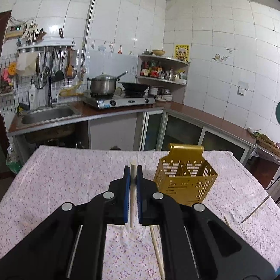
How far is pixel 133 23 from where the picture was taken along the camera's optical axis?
1310 mm

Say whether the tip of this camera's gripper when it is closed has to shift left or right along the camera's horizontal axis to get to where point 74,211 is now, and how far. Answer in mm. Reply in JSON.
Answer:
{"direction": "left", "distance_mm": 30}

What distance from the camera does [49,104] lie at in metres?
1.020

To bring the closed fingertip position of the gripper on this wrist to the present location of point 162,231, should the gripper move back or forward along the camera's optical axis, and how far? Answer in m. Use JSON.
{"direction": "back", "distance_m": 0.075}

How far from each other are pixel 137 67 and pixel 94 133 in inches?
49.12

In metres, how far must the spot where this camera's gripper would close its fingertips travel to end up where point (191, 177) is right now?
0.209

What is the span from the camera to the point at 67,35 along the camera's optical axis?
2.935 ft

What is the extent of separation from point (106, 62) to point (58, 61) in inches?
24.13

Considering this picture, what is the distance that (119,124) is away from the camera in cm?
123.7

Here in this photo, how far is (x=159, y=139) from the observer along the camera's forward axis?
169.1 centimetres

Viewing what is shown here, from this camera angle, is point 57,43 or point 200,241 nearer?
point 200,241

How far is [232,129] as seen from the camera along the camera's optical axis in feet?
3.780

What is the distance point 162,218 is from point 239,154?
1.321 m

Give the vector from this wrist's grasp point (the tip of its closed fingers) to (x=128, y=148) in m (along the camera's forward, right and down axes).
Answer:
(1.360, -0.119, 0.058)

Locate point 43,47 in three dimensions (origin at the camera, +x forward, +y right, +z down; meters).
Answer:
(0.748, -0.869, -0.850)

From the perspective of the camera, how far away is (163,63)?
1.770 metres

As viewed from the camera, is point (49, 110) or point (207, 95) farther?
point (207, 95)

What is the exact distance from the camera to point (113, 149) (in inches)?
52.29

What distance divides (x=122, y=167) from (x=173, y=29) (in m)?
2.313

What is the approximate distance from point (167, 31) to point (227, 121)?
1.735 metres

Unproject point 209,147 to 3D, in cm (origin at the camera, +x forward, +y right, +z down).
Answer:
(125.2, 72.5, 8.1)

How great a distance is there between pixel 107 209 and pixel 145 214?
0.88 inches

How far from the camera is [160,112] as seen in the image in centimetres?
152.0

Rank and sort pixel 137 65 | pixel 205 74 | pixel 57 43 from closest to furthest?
1. pixel 57 43
2. pixel 205 74
3. pixel 137 65

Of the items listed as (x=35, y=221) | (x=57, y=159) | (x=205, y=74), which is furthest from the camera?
(x=205, y=74)

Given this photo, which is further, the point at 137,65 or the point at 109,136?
the point at 137,65

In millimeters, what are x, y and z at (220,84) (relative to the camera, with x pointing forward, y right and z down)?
(1422, 1084, -735)
